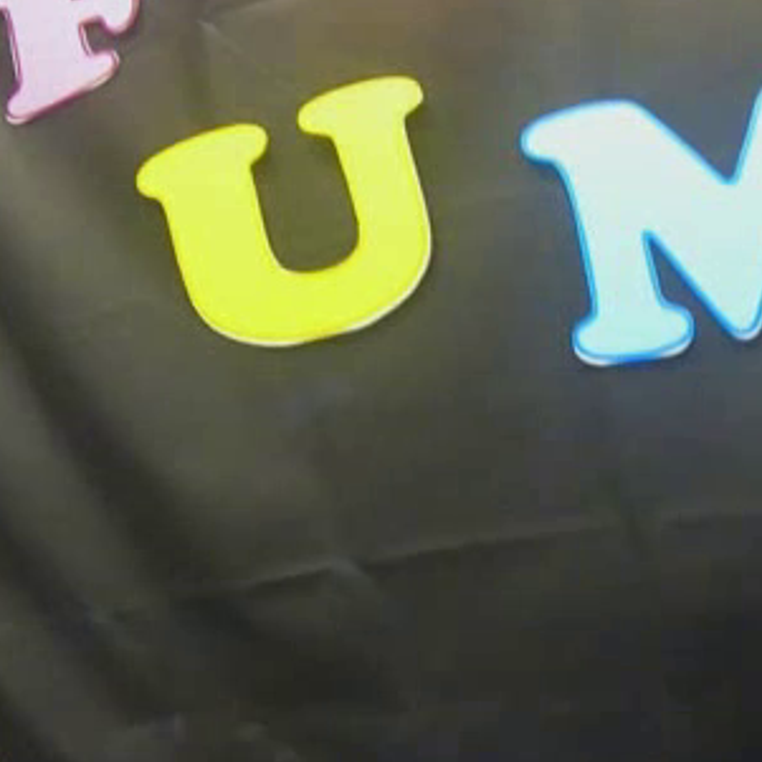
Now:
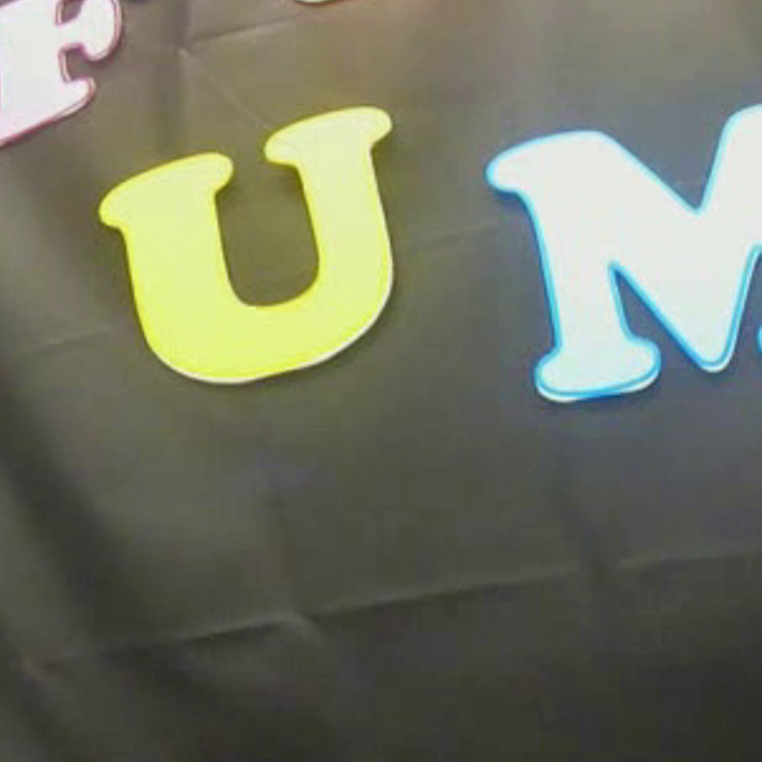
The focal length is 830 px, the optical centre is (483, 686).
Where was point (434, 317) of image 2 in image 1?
[473, 282]
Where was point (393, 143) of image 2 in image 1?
[426, 111]
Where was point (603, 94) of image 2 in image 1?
[634, 64]
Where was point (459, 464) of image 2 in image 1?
[502, 424]
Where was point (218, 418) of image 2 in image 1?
[267, 380]
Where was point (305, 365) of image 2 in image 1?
[349, 329]
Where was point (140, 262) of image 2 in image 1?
[181, 230]
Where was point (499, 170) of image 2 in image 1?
[533, 139]
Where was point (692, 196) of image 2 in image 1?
[724, 166]
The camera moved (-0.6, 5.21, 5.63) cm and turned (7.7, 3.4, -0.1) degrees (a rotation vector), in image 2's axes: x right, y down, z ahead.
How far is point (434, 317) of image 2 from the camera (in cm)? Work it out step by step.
Match in image 1: (473, 282)
Lens distortion: too large to triangulate
Depth ≈ 72.4 cm
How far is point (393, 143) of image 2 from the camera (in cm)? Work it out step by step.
Match in image 1: (426, 111)
Lens distortion: too large to triangulate
Depth ≈ 65.7 cm
